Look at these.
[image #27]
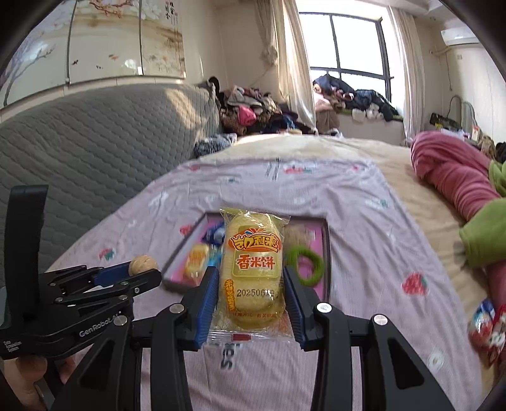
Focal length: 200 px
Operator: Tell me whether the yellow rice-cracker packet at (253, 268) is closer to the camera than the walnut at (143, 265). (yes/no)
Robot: yes
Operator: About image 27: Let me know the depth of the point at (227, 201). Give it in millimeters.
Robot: around 573mm
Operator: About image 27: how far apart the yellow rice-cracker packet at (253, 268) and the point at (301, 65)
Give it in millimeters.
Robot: around 2674mm
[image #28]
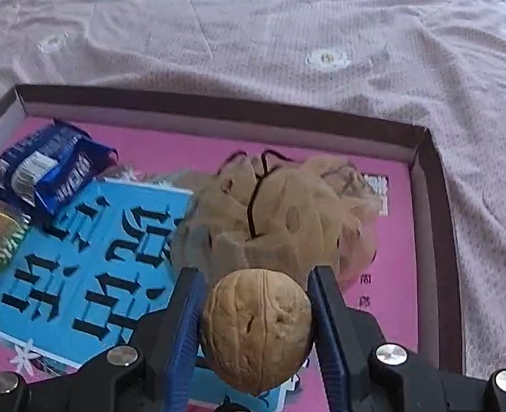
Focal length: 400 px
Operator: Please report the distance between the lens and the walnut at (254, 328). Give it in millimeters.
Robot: around 99mm
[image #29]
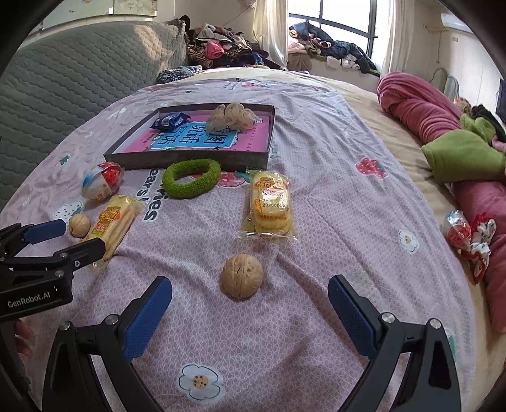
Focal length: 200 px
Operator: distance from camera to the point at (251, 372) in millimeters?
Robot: around 109mm
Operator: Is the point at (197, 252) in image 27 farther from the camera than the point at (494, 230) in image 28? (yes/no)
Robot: yes
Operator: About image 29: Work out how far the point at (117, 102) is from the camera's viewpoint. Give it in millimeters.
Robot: around 564mm
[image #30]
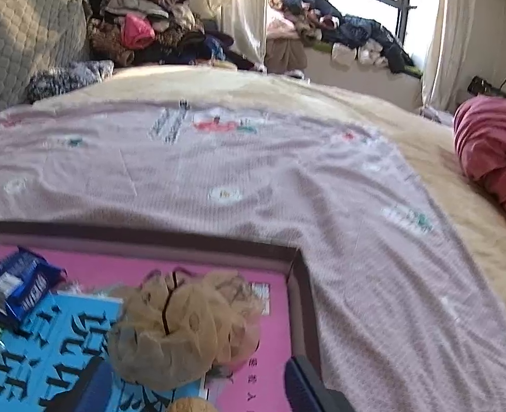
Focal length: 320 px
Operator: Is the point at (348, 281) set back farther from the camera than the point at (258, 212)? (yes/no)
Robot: no
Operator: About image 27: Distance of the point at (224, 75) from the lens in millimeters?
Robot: around 2086mm
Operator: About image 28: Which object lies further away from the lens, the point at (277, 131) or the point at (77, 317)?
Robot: the point at (277, 131)
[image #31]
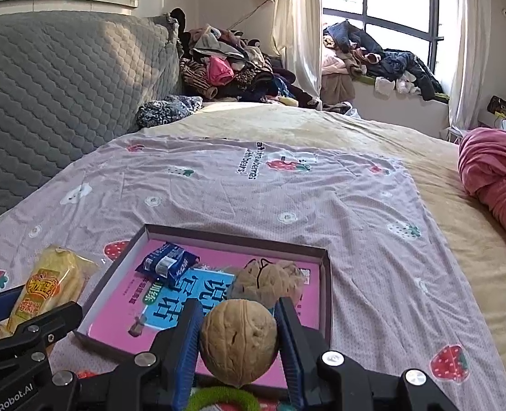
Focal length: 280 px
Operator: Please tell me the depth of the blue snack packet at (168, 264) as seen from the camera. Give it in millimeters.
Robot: around 371mm
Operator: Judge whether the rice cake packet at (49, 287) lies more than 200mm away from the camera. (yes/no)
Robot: no
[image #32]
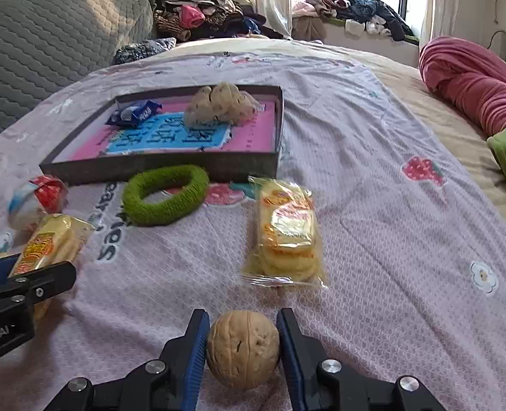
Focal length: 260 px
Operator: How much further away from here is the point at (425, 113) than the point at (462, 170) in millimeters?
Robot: around 182mm
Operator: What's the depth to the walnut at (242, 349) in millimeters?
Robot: around 89mm
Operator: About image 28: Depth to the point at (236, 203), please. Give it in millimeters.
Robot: around 174mm
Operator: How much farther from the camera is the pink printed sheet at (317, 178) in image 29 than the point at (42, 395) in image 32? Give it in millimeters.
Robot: 167mm
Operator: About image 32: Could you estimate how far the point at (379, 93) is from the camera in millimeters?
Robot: around 507mm
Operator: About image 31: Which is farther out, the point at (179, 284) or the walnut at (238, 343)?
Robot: the point at (179, 284)
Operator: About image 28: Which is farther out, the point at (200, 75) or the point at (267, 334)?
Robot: the point at (200, 75)
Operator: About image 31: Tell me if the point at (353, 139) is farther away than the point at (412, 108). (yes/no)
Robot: no
